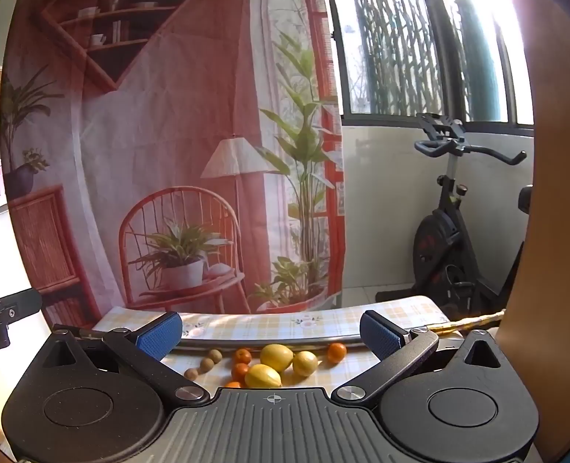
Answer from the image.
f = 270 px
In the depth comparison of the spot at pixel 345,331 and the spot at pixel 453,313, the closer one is the spot at pixel 345,331.
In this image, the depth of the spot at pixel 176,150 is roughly 74.0 centimetres.
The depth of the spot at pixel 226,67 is 75.6 centimetres.
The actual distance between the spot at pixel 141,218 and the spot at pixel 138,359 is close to 76.4 centimetres.
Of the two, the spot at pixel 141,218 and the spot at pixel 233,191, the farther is the spot at pixel 233,191.
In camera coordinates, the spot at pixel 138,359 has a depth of 6.6 centimetres.
